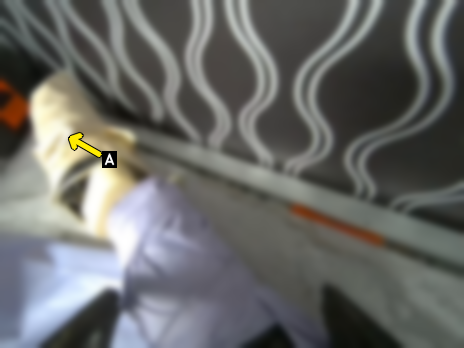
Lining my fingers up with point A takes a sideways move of 5 in to the left.
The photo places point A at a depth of 6 in.
